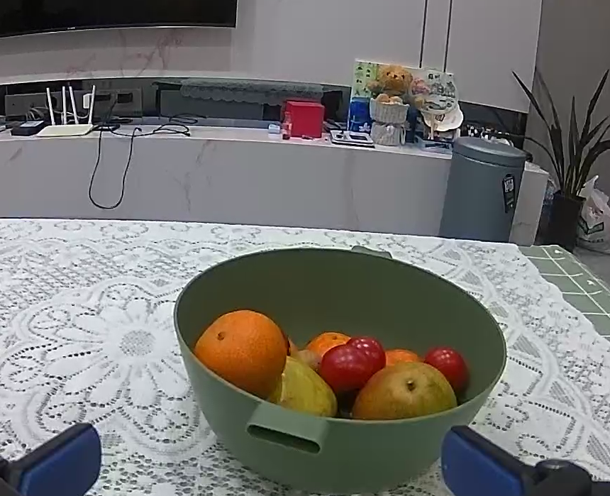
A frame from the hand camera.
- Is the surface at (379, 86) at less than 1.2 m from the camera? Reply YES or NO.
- NO
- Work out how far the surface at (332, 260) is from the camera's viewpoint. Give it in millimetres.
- 398 mm
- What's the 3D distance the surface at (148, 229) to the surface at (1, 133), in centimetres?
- 159.1 cm
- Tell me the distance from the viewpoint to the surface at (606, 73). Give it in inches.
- 71.5 in
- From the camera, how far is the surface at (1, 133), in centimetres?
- 180.5 cm
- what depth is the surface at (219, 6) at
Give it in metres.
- 1.755 m
